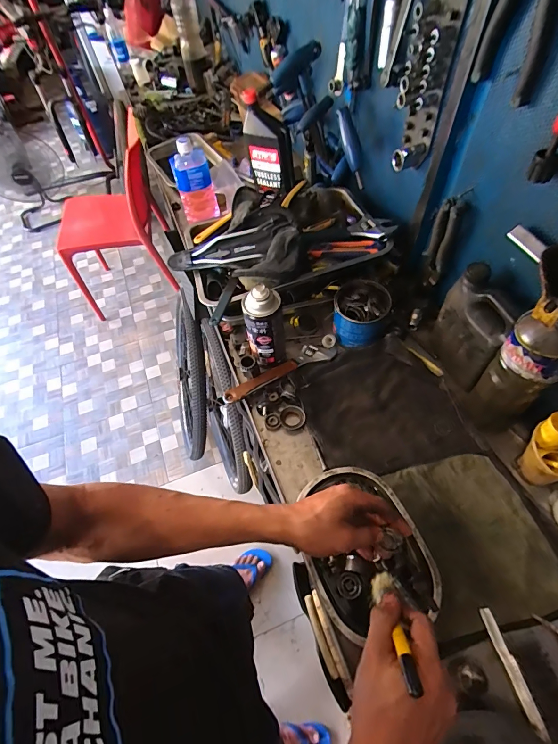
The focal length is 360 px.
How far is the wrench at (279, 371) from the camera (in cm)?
67.0
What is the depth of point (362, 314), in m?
0.642
